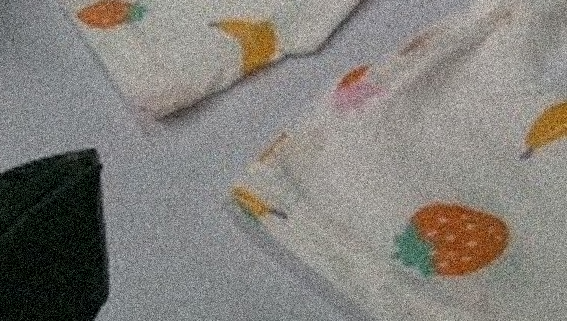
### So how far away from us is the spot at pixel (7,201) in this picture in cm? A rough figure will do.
around 8cm

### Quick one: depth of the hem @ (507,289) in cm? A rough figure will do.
around 16cm

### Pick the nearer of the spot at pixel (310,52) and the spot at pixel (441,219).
the spot at pixel (441,219)

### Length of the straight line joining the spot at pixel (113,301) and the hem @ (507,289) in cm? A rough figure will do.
around 11cm

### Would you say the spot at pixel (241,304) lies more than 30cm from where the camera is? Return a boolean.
false

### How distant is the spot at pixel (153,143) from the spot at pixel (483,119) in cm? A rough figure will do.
around 11cm

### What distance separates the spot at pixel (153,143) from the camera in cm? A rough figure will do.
around 23cm

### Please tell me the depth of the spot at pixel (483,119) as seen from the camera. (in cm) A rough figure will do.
around 20cm

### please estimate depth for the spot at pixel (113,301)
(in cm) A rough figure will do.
around 19cm

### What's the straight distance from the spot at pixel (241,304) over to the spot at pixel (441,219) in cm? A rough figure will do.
around 6cm

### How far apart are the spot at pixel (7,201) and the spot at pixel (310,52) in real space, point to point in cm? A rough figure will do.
around 18cm

